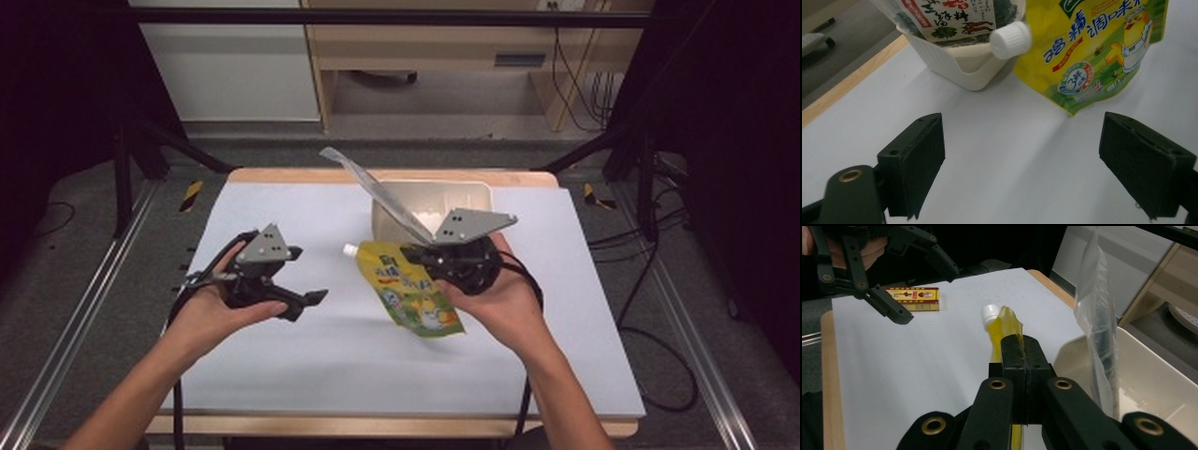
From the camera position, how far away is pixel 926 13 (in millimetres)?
230

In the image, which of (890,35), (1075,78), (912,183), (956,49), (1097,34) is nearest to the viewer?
(912,183)

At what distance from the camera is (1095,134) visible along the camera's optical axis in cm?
26.4

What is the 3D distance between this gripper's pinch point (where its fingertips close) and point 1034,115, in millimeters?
181

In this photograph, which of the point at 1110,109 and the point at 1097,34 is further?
the point at 1110,109

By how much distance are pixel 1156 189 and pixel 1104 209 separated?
0.600 ft

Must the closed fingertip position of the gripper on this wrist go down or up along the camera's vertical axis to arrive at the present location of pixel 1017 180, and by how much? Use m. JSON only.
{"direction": "down", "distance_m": 0.076}

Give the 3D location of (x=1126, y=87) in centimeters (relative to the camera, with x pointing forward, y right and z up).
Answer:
(29.7, 18.6, 3.7)

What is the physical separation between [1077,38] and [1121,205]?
0.597 feet

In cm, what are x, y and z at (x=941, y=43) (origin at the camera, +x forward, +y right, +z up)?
(29.8, -8.6, 10.1)

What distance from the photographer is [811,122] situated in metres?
0.333

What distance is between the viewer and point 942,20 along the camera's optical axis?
243 millimetres

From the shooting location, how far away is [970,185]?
0.818 ft

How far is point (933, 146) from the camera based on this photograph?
0.083 meters

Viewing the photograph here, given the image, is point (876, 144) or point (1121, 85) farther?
point (876, 144)

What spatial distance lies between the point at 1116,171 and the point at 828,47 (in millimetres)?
1983

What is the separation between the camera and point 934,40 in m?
0.288

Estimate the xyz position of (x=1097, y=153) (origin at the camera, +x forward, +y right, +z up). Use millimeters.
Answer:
(251, 121, -52)

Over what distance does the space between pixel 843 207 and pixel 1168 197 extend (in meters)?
0.092

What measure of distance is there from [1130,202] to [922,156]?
9.36 inches

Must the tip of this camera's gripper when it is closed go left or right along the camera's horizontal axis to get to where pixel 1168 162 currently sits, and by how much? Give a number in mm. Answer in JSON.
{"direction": "right", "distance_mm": 41}

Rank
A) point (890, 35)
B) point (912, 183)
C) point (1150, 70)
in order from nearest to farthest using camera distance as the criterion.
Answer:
point (912, 183)
point (1150, 70)
point (890, 35)

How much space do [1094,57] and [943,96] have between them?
227 millimetres

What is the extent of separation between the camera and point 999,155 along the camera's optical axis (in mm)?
266

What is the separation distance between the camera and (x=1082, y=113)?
283 millimetres

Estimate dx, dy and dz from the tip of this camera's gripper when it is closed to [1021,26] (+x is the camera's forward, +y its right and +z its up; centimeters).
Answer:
(1.7, 0.4, 6.2)

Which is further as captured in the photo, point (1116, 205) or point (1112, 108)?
point (1112, 108)
